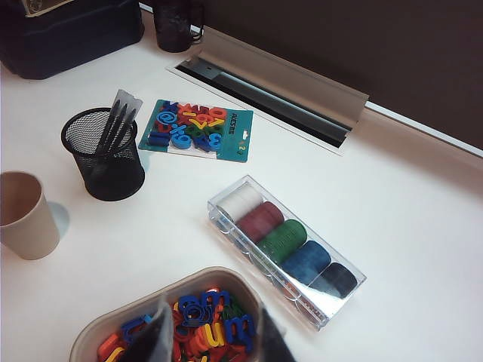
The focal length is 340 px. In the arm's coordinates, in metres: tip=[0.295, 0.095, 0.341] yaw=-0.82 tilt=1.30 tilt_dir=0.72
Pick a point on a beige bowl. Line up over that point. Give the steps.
Beige bowl: pixel (90, 336)
Going straight down, the gripper lands: below the picture
Gap right in the picture ≈ -0.118 m
Gap up in the picture ≈ 0.077 m
Picture right, in the arm's axes = (cos(yaw), sin(yaw)) = (cos(-0.82), sin(-0.82)) = (0.682, -0.731)
Picture up, in the arm's axes = (-sin(yaw), cos(yaw)) = (0.731, 0.682)
Move = gap right · picture right + gap up · picture up = -0.118 · (0.682, -0.731) + 0.077 · (0.731, 0.682) = (-0.024, 0.139) m
Target = tip + move = (0.295, 0.095) + (-0.024, 0.139) = (0.271, 0.234) m
Distance to move = √((-0.024)² + 0.139²) = 0.141 m
Lined up to begin with (within 0.02 m)? 0.141 ≥ 0.02, so no
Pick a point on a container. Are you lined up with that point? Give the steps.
Container: pixel (106, 157)
Going straight down, the gripper lands: below the picture
Gap right in the picture ≈ -0.147 m
Gap up in the picture ≈ 0.266 m
Picture right, in the arm's axes = (cos(yaw), sin(yaw)) = (cos(-0.82), sin(-0.82)) = (0.682, -0.731)
Picture up, in the arm's axes = (-sin(yaw), cos(yaw)) = (0.731, 0.682)
Move = gap right · picture right + gap up · picture up = -0.147 · (0.682, -0.731) + 0.266 · (0.731, 0.682) = (0.094, 0.289) m
Target = tip + move = (0.295, 0.095) + (0.094, 0.289) = (0.389, 0.384) m
Distance to move = √(0.094² + 0.289²) = 0.304 m
Lined up (within 0.02 m)? 0.304 ≥ 0.02, so no
